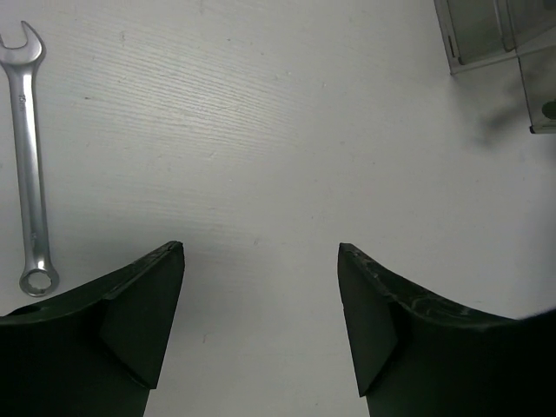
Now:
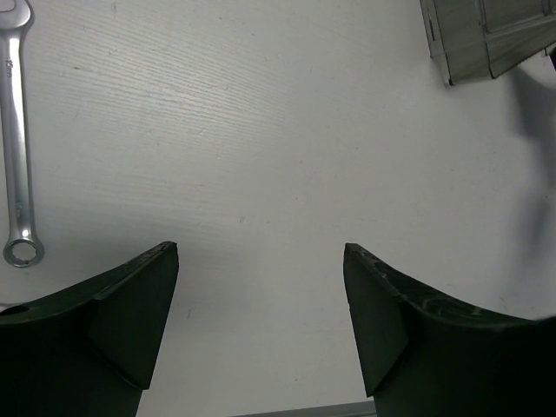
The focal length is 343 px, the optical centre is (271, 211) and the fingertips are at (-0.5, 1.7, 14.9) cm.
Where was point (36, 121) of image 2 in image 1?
[49, 153]
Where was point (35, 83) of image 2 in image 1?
[47, 115]
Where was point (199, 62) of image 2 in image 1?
[208, 85]
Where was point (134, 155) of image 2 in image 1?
[145, 181]
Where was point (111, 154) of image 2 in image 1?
[123, 181]
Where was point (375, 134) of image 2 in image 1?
[393, 149]
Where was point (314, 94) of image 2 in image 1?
[327, 110]
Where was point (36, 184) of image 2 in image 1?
[50, 214]
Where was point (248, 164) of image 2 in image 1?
[261, 185]
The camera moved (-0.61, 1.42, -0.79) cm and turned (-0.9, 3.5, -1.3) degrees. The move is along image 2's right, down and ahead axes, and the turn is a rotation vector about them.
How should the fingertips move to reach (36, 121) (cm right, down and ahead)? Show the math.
Match in image 1: (49, 153)
Lens distortion: small
Corrected for the turn = (49, 153) rotated by (0.9, -3.5, 1.3) degrees = (19, 139)
Parallax in y = 139 - 121 = 18 px
Pixels from centre = 139 - 211 = -72 px
Depth = (focal length * move down - pixels from centre * move ahead) / parallax = (343 * 1.42 - (-72) * (-0.79)) / 18 = (487.06 - 56.88) / 18 = 430.18 / 18 = 23.9 cm
Right of the camera: about -16.7 cm
Down from the camera: about -6.4 cm
From the fingertips = (right, down, depth) - fingertips = (-16.7, -6.4, 23.9) - (-0.5, 1.7, 14.9) = (-16.2, -8.1, 9.0) cm
Would the fingertips close on that exact spot? no
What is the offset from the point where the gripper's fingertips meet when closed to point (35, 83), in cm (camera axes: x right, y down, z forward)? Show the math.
Match in image 1: (47, 115)
Lens distortion: small
Corrected for the turn = (47, 115) rotated by (0.9, -3.5, 1.3) degrees = (17, 99)
Parallax in x = 17 - 35 = -18 px
Pixels from centre = 17 - 271 = -254 px
Depth = (focal length * move right - pixels from centre * move ahead) / parallax = (343 * (-0.61) - (-254) * (-0.79)) / (-18) = (-209.23 - 200.66) / (-18) = -409.89 / (-18) = 22.8 cm
Right of the camera: about -16.0 cm
Down from the camera: about -8.7 cm
From the fingertips = (right, down, depth) - fingertips = (-16.0, -8.7, 22.8) - (-0.5, 1.7, 14.9) = (-15.5, -10.4, 7.9) cm
Would the fingertips close on that exact spot? no
